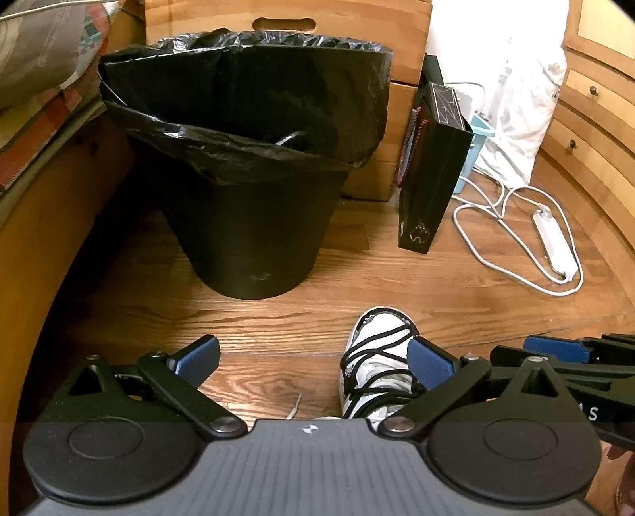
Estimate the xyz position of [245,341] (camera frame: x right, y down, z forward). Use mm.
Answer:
(-80, 91, 335)

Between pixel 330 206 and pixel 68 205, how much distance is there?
1.006ft

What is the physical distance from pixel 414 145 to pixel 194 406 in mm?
459

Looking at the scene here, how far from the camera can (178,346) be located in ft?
1.046

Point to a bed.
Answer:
[36, 99]

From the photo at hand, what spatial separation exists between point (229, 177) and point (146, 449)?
17.4 centimetres

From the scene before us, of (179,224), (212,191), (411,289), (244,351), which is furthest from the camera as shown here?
(411,289)

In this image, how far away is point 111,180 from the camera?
34.1 cm

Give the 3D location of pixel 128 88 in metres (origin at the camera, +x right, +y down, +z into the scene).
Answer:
(-0.127, -0.121, 0.146)

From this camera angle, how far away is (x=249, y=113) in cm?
16.4

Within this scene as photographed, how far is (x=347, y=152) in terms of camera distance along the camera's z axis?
22.1cm

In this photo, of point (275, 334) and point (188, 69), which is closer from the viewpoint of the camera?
point (188, 69)

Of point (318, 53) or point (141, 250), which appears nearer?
point (318, 53)

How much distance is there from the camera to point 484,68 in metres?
0.579

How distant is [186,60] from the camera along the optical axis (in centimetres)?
12.8

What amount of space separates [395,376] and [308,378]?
0.108 meters

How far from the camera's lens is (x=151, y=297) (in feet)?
1.182

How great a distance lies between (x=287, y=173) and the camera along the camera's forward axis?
202 mm
